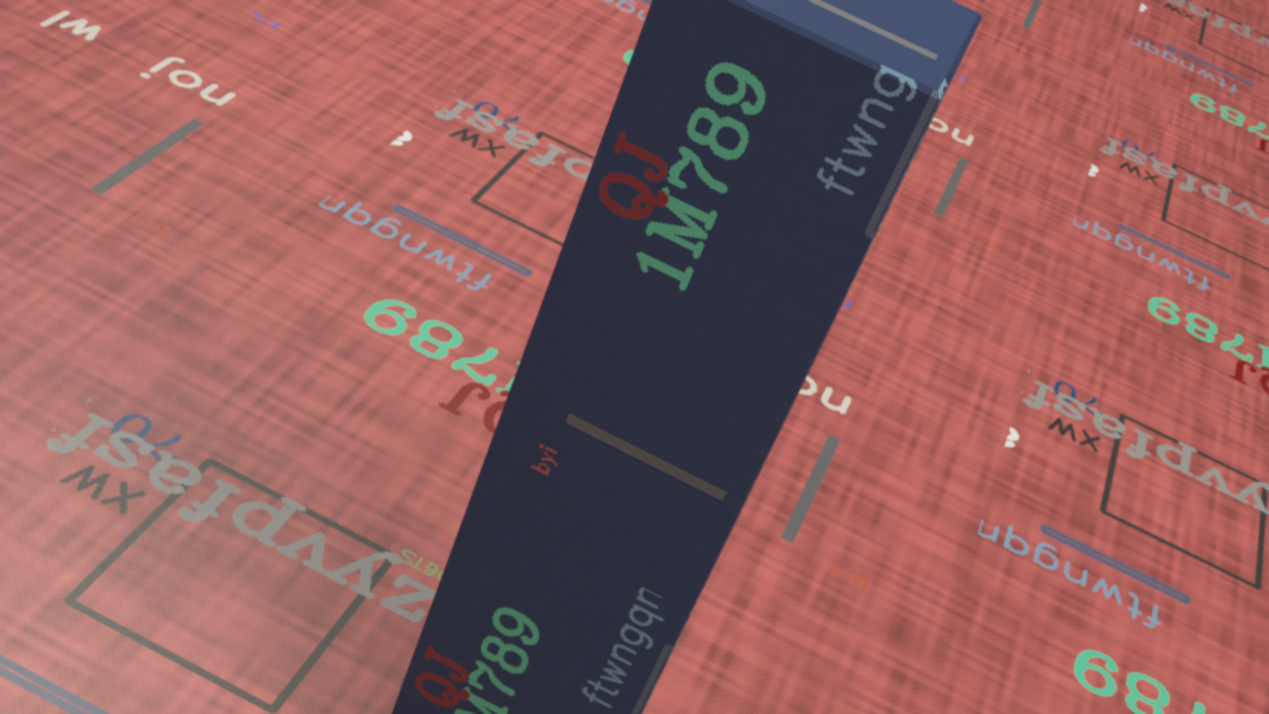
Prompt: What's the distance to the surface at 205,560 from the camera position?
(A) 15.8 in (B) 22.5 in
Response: A

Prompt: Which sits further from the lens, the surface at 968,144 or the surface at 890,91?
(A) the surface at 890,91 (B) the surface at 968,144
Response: B

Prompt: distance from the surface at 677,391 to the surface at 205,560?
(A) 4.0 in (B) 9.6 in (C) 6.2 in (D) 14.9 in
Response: C

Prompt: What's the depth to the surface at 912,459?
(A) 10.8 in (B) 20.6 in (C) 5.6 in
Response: B

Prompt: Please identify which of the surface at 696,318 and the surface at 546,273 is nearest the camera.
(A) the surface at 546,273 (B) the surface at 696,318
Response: B

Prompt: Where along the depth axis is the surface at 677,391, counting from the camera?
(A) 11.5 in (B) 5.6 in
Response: A

